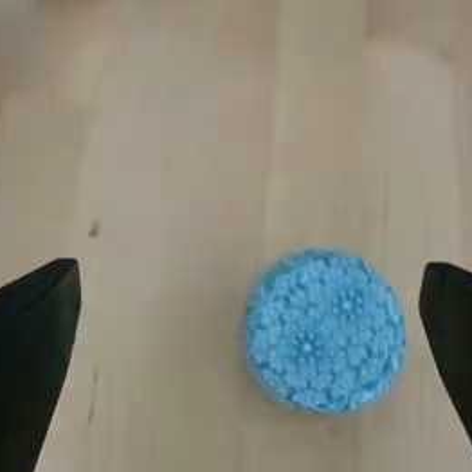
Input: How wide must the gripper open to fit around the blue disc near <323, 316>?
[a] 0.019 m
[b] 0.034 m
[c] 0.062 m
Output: [c]
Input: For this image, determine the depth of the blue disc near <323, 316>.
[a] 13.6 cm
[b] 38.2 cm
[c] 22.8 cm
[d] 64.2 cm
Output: [c]
